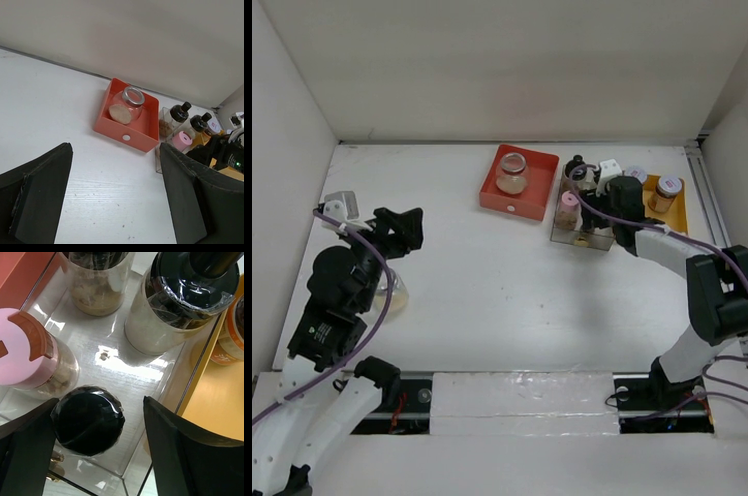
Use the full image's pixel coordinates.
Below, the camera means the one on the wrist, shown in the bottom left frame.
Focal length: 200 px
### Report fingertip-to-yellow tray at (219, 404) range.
I estimate 0.156 m.

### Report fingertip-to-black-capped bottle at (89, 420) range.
I estimate 0.039 m.

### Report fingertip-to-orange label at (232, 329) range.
I estimate 0.131 m.

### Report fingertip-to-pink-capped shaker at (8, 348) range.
I estimate 0.071 m.

